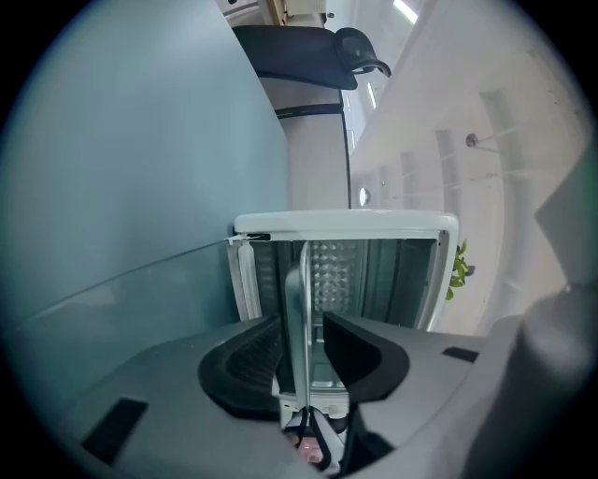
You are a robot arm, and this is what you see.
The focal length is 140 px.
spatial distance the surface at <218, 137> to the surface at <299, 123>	21.3 in
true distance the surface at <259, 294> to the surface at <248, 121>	10.5 in
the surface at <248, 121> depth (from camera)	7.1 in
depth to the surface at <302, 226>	5.2 in
